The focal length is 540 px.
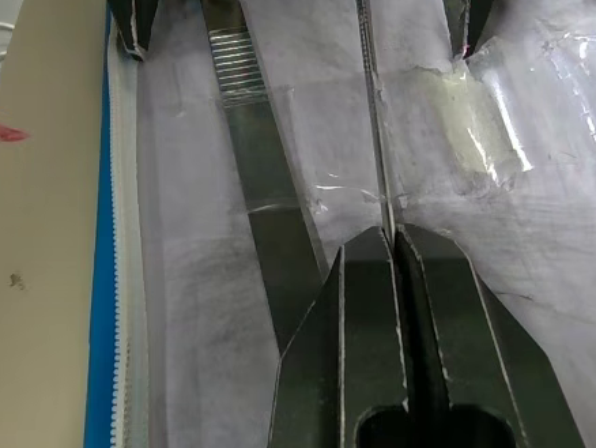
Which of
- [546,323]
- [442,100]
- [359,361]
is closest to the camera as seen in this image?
[359,361]

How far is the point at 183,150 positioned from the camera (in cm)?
11.2

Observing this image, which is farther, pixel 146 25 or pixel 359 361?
pixel 146 25

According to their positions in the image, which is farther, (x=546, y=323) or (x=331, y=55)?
(x=331, y=55)

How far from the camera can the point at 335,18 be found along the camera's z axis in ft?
0.41

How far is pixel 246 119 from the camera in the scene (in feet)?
0.38

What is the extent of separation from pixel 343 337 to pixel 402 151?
54mm

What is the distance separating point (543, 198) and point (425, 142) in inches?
1.01

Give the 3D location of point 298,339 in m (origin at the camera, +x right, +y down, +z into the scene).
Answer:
(0.000, 0.014, 0.068)

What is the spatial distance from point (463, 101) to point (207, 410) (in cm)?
7.8

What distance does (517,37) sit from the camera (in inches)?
4.53

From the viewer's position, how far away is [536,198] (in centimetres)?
9.8

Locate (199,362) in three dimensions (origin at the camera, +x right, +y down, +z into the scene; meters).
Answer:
(-0.016, 0.023, 0.092)

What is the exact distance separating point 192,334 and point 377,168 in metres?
0.05

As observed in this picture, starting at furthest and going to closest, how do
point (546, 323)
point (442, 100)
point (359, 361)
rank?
point (442, 100) > point (546, 323) > point (359, 361)

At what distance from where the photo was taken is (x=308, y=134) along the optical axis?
111 mm

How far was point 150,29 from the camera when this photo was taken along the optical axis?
0.12 metres

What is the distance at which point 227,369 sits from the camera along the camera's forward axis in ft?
0.30

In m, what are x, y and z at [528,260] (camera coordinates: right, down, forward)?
(0.042, 0.007, 0.095)

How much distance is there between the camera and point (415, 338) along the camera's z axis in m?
0.07

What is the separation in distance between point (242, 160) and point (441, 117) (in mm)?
42
